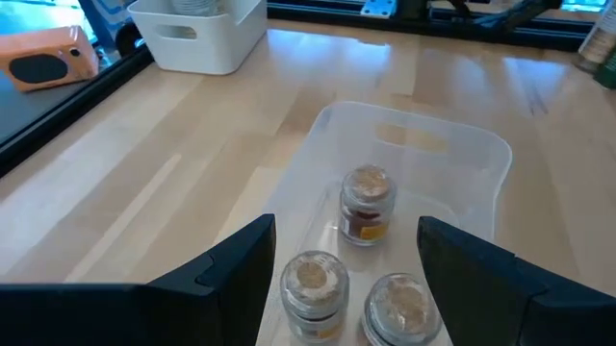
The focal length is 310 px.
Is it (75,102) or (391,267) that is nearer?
(391,267)

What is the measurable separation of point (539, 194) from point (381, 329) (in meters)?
0.23

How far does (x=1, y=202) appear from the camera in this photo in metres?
0.29

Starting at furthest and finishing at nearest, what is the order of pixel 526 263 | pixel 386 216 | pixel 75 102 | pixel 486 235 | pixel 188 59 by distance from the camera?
1. pixel 188 59
2. pixel 75 102
3. pixel 486 235
4. pixel 386 216
5. pixel 526 263

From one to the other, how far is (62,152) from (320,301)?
337 mm

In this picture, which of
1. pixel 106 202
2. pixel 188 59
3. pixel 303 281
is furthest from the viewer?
pixel 188 59

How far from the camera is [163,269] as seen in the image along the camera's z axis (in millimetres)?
242

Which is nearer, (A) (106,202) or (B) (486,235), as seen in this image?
(B) (486,235)

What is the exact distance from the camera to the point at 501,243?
254 millimetres

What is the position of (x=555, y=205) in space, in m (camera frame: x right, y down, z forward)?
(0.221, 0.026, 0.278)

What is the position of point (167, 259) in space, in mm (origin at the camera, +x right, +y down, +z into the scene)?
(-114, 67, 248)

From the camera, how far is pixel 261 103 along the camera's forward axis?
1.284 feet

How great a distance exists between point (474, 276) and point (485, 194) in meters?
0.25

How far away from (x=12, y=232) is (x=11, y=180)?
0.07 meters

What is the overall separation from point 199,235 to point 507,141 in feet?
1.08

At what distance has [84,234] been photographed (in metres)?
0.27

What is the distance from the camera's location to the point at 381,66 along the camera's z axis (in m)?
0.45

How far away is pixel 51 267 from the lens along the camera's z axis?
24.5 cm

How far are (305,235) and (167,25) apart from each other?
328 millimetres

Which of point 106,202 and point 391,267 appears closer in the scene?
point 391,267

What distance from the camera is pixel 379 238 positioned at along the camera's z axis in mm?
242

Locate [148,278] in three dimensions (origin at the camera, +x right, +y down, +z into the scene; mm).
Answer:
(-125, 79, 238)

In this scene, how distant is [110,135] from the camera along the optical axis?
352mm
